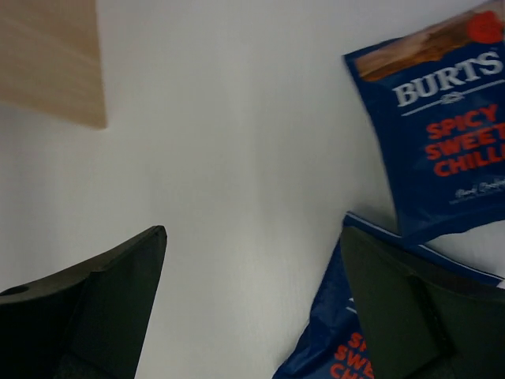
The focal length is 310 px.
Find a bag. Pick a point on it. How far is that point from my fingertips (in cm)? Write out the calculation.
Where the fingertips would meet: pixel (251, 233), depth ~ 14.9 cm
Bag: pixel (430, 84), depth ~ 26.6 cm
Forward = object depth - fingertip depth = 26.6 - 14.9 = 11.7 cm
Right of the fingertips ~ 15.4 cm
Down from the fingertips ~ -11.3 cm
Total distance = sqrt(forward**2 + right**2 + down**2) = sqrt(11.7**2 + 15.4**2 + (-11.3)**2) = 22.4 cm
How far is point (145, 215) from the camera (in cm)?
39.2
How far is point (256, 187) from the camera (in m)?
0.343
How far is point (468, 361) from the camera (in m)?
0.064
